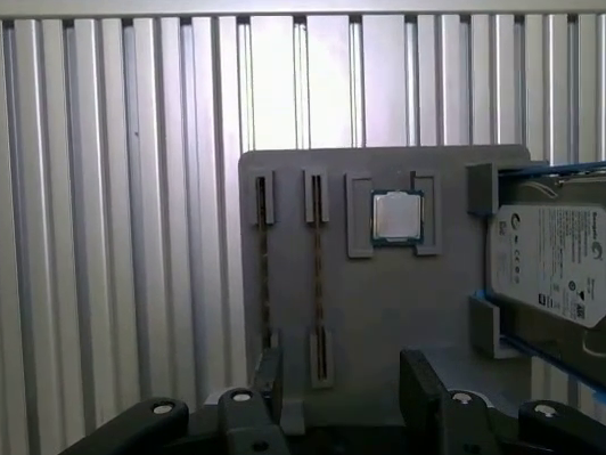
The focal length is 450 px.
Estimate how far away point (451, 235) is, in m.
0.315
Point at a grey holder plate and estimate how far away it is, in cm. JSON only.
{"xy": [383, 319], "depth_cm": 31.6}
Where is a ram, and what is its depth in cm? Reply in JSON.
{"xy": [318, 275], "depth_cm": 31.1}
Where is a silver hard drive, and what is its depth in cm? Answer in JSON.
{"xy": [566, 268], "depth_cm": 22.8}
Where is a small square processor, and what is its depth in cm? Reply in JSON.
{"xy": [398, 219], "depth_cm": 30.1}
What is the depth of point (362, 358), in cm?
31.7
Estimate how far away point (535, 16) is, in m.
0.318
